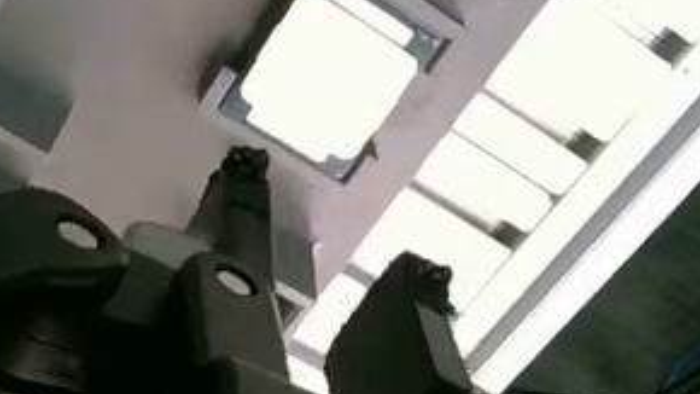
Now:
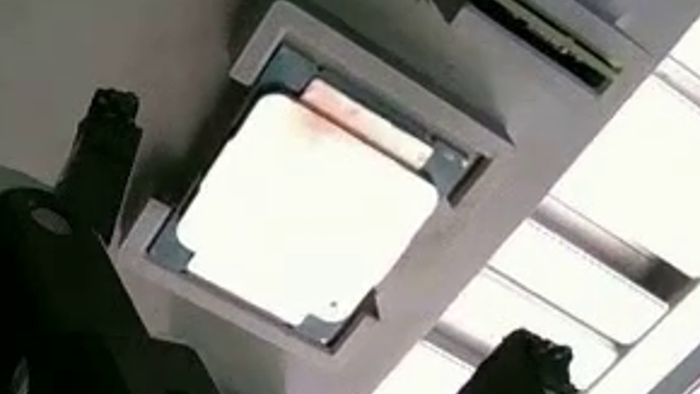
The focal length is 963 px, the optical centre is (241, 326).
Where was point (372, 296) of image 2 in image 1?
[373, 140]
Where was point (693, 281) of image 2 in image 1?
[603, 144]
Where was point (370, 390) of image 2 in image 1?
[372, 224]
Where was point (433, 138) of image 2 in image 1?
[413, 25]
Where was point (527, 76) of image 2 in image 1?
out of view
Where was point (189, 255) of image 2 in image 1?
[248, 107]
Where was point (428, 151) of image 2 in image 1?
[410, 33]
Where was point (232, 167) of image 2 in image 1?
[279, 44]
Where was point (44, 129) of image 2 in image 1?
[151, 21]
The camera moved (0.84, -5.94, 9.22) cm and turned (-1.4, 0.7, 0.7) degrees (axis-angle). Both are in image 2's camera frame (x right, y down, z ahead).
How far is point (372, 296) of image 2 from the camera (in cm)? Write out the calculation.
Same point in image 1: (373, 140)
Lens distortion: small
With the camera's turn undone = (373, 140) rotated by (1.4, -0.7, -0.7) degrees = (359, 114)
Shift in y = 114 - 296 = -182 px
Pixels from centre = 114 - 326 = -212 px
Depth = (focal length × move down - pixels from centre × move ahead) / shift = (963 × (-5.94) - (-212) × 9.22) / (-182) = (-5720.22 - (-1954.64)) / (-182) = -3765.58 / (-182) = 20.7 cm
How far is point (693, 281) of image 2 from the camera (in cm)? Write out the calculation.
Same point in image 1: (603, 144)
Lens distortion: small
With the camera's turn undone = (603, 144) rotated by (1.4, -0.7, -0.7) degrees = (589, 116)
Shift in y = 116 - 281 = -165 px
Pixels from centre = 116 - 326 = -210 px
Depth = (focal length × move down - pixels from centre × move ahead) / shift = (963 × (-5.94) - (-210) × 9.22) / (-165) = (-5720.22 - (-1936.2)) / (-165) = -3784.02 / (-165) = 22.9 cm
